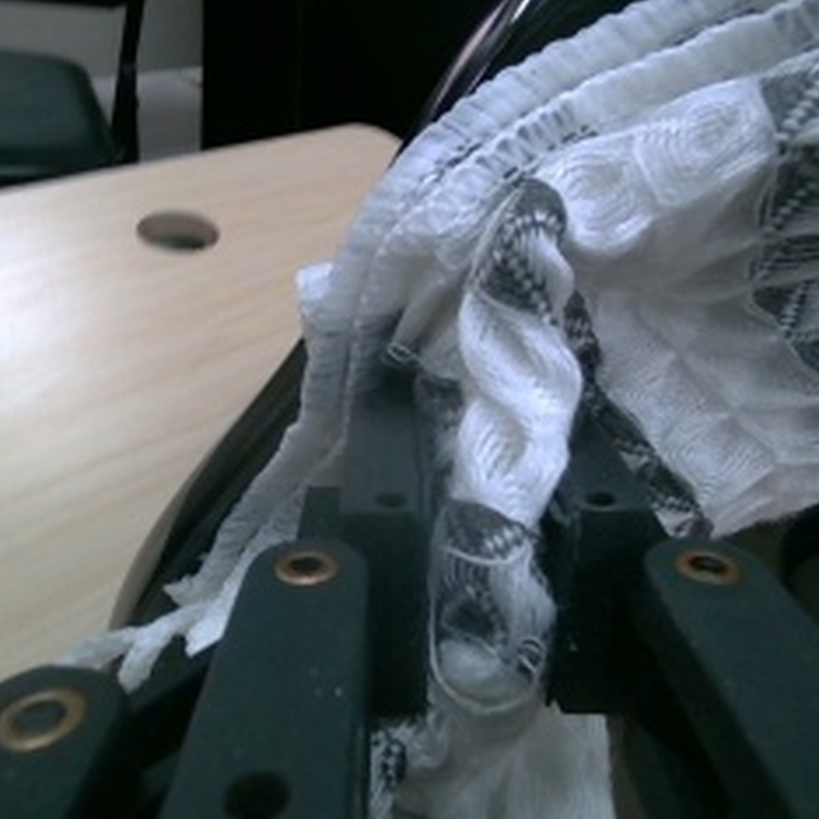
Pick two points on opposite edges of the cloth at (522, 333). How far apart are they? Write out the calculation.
True span ≈ 6.6 cm
Edge pixels: (364, 204), (758, 524)
Span in pixels = √((758 − 364)² + (524 − 204)²) = 508 px
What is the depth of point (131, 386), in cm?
36.0
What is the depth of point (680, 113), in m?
0.09
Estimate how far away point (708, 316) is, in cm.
9.6
